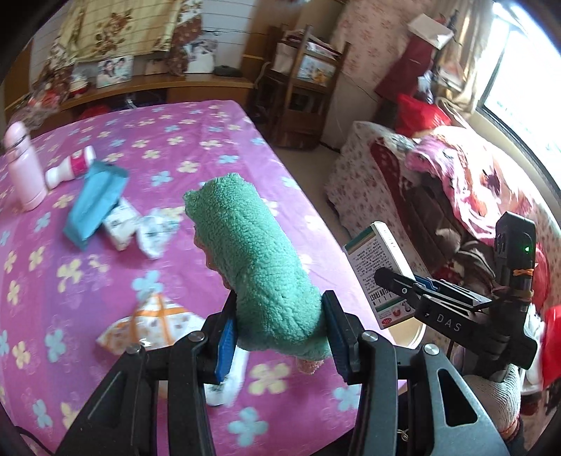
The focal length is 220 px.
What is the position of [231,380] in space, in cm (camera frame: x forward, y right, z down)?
(15.9, -4.3, 12.4)

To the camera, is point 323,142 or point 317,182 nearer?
point 317,182

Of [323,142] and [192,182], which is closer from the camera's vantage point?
[192,182]

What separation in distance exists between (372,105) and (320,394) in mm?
1753

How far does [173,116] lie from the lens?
1.547ft

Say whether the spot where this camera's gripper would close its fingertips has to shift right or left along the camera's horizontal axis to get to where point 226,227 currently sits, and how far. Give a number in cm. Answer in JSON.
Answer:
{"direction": "left", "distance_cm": 3.0}

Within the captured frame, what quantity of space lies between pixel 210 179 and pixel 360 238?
0.854 ft

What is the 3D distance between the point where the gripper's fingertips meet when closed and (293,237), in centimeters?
18.5

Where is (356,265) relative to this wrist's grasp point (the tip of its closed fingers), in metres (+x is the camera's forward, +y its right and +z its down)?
(0.090, 0.082, -0.009)

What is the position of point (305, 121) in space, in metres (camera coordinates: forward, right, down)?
(1.296, 0.171, -0.810)

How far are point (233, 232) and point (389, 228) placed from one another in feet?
2.55

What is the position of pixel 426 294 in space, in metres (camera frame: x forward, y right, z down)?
(0.140, 0.117, 0.043)

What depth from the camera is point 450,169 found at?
19.60 inches

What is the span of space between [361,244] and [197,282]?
183 mm

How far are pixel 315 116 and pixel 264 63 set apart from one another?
2.020ft

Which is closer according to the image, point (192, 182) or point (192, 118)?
point (192, 182)

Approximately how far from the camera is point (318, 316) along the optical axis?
0.337 ft

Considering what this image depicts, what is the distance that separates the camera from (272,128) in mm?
1331

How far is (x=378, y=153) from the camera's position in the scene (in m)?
0.70

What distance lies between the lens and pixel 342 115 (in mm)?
1398

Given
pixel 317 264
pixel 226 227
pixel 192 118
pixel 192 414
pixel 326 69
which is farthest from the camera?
pixel 326 69

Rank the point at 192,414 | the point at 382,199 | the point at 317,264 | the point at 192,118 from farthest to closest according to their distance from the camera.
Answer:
the point at 382,199 → the point at 192,118 → the point at 317,264 → the point at 192,414

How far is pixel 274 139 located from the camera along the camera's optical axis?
53.36 inches

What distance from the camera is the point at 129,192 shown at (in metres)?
0.28

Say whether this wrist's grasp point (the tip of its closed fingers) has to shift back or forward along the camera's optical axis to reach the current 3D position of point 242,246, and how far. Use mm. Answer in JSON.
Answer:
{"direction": "back", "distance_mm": 19}

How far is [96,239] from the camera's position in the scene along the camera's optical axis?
0.21 metres

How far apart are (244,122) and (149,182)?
0.35 metres
